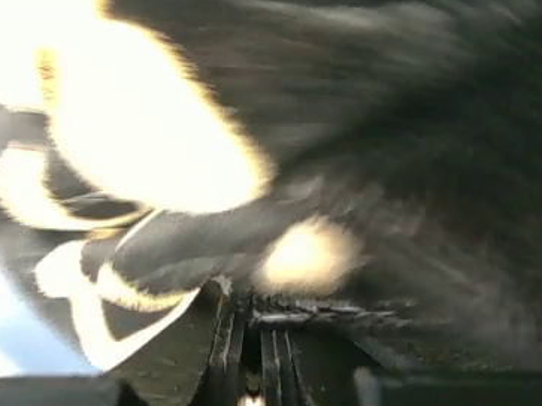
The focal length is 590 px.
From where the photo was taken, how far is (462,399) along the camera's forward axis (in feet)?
0.109

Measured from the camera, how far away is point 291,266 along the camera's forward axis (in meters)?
0.121

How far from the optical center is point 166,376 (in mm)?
75

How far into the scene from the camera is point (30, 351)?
678mm
